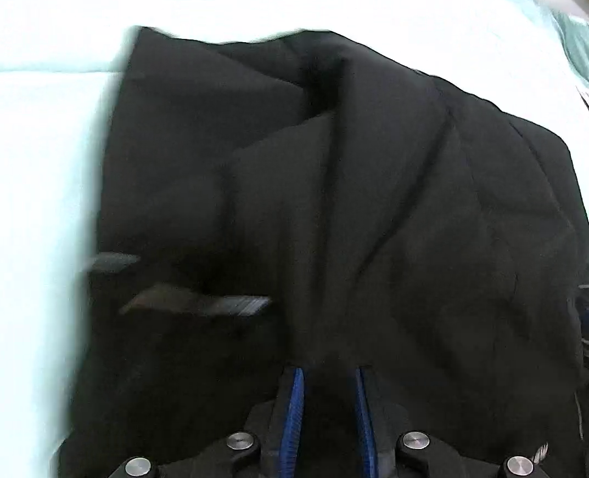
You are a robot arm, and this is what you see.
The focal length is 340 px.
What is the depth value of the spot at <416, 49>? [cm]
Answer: 36.2 cm.
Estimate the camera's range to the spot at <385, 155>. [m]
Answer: 0.165 m.
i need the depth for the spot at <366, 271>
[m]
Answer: 0.153 m.
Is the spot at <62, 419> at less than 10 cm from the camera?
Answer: No.
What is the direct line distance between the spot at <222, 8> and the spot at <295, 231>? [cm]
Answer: 28.9 cm.
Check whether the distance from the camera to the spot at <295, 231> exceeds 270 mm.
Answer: No.
